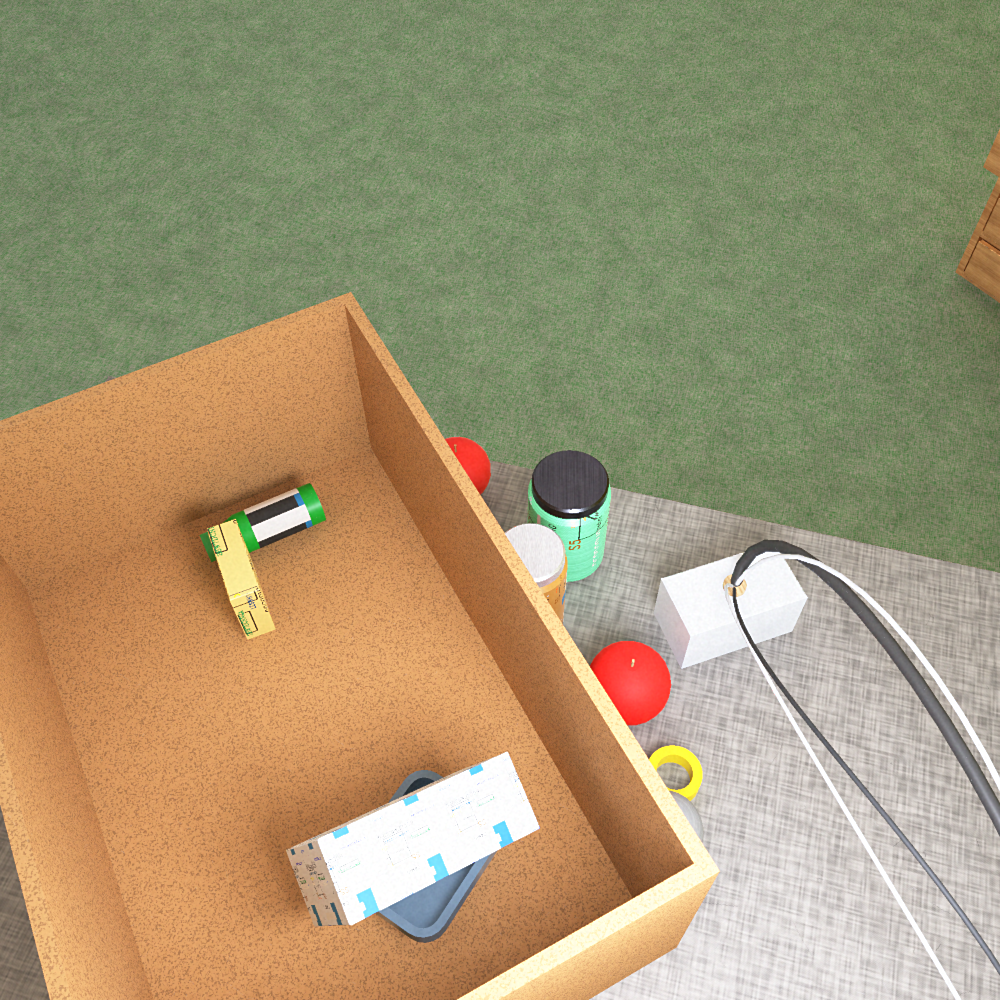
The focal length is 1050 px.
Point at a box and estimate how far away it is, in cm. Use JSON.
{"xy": [411, 842], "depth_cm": 75.7}
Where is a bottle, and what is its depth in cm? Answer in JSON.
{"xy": [275, 519], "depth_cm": 104.7}
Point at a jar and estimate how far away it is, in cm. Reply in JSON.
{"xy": [572, 506], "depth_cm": 94.9}
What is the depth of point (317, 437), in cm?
109.0
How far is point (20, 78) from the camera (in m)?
2.732
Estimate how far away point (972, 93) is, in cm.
264.2
